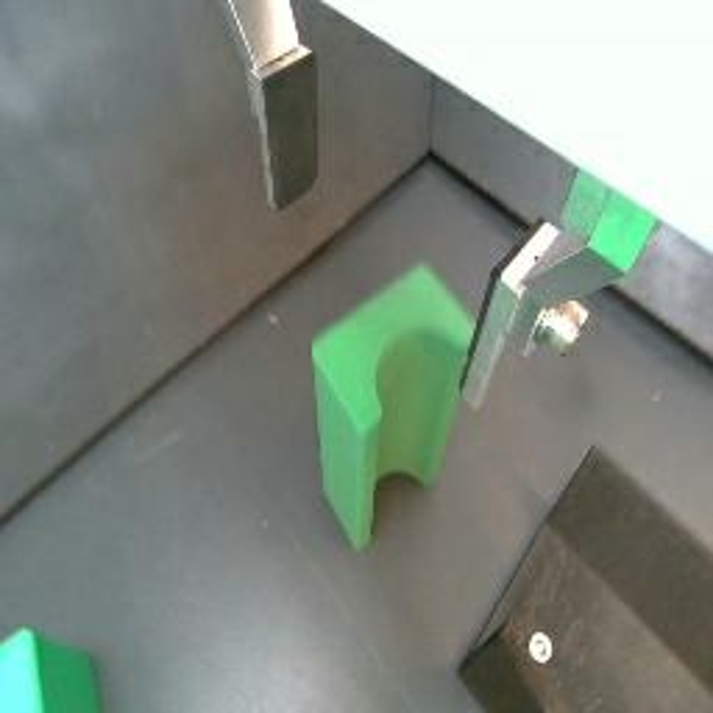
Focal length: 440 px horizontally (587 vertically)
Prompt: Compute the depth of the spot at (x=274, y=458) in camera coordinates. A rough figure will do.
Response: 261mm

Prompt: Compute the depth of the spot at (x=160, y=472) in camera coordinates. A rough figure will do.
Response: 257mm

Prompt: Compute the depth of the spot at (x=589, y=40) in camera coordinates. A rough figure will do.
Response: 61mm

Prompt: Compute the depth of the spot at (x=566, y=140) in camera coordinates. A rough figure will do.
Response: 68mm

